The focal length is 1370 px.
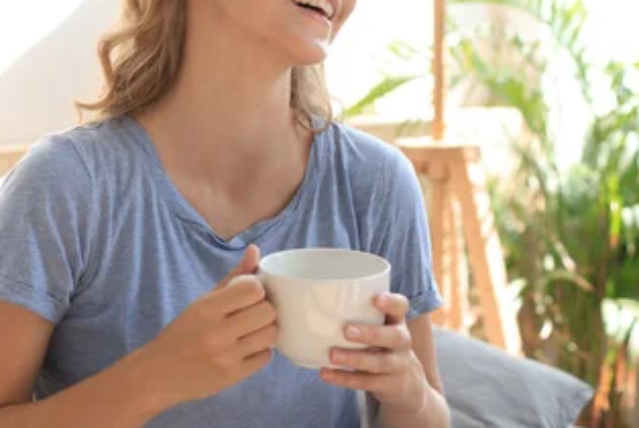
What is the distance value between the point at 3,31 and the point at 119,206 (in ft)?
4.61

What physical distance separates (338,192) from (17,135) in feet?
4.49

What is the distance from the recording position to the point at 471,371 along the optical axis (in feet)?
6.43

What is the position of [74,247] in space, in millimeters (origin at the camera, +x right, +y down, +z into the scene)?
(-234, 32, 1297)

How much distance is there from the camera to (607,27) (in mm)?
3908

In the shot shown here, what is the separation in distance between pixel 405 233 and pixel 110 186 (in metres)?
0.35

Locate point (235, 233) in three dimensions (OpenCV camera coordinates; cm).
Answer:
(-9, 2, 141)

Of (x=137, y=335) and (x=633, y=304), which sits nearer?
(x=137, y=335)

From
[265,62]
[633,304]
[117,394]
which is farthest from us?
[633,304]

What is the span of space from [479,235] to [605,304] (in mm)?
563

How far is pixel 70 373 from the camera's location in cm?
135

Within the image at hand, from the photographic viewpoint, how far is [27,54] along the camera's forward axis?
270 centimetres

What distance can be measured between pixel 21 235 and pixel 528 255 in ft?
8.07

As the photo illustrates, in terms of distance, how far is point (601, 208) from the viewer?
3.41m

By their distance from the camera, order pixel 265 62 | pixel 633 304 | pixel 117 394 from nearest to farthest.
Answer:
pixel 117 394 → pixel 265 62 → pixel 633 304

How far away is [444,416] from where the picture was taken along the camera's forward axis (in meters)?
1.46

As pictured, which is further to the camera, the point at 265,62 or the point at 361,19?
the point at 361,19

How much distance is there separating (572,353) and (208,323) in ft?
8.27

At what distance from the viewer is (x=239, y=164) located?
1.46 m

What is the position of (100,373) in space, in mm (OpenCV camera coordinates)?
(-192, 141, 1199)

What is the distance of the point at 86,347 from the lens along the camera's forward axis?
133cm

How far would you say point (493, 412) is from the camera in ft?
6.25

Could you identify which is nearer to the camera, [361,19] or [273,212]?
[273,212]
